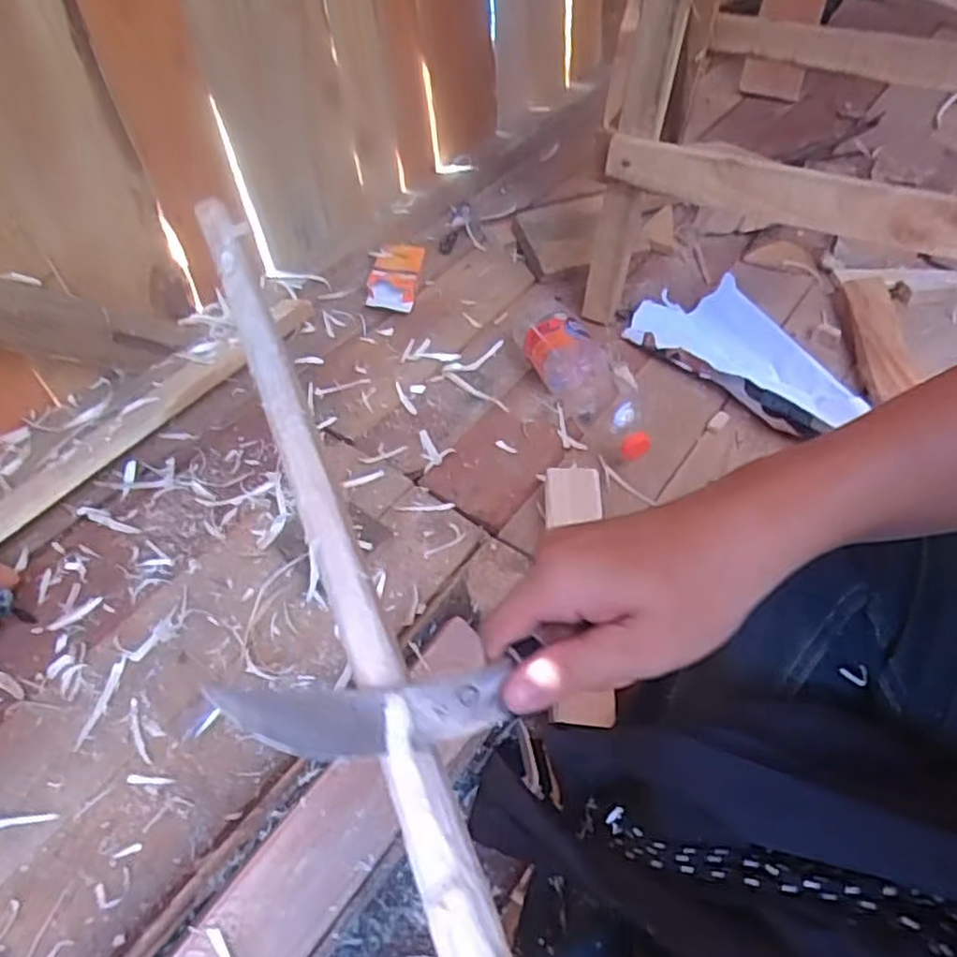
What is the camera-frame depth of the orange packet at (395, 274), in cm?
87.2
